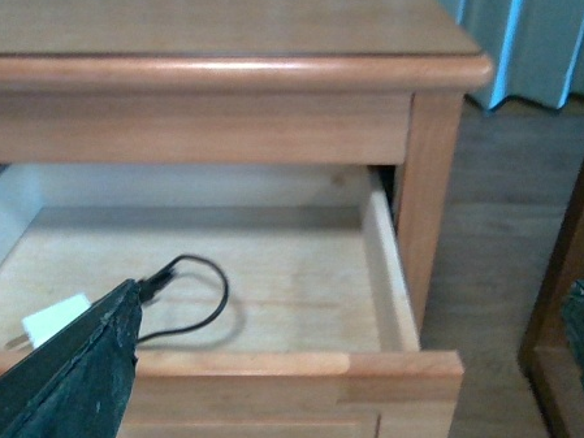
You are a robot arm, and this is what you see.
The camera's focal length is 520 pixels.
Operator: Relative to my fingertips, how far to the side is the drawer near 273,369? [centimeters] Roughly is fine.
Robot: left 2 centimeters
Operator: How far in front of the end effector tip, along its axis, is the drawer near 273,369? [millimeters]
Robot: 95 millimeters
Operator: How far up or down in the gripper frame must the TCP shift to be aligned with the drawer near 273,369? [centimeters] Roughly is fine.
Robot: down 14 centimeters
